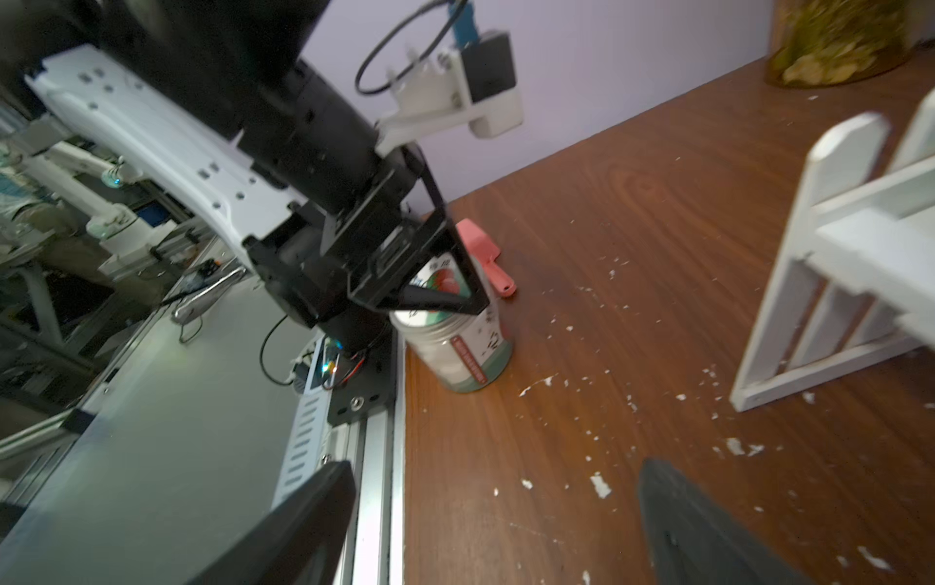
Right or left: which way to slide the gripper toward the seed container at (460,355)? Left
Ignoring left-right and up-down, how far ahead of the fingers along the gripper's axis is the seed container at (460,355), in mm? ~163 mm
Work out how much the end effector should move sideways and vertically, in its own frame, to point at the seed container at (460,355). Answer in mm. Left by 26 mm, down by 77 mm
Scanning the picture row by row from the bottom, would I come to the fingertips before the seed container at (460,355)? Yes
